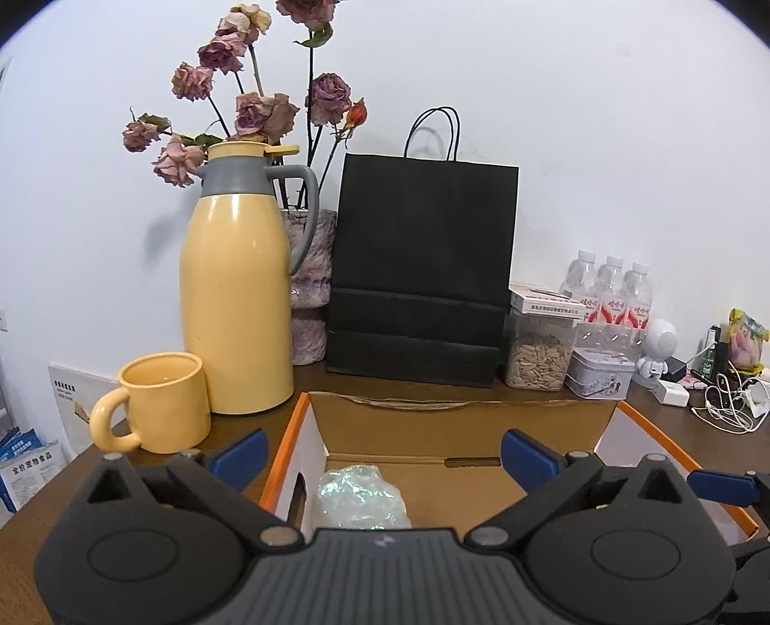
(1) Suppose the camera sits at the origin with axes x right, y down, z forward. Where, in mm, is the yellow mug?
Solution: (-205, 39, 281)
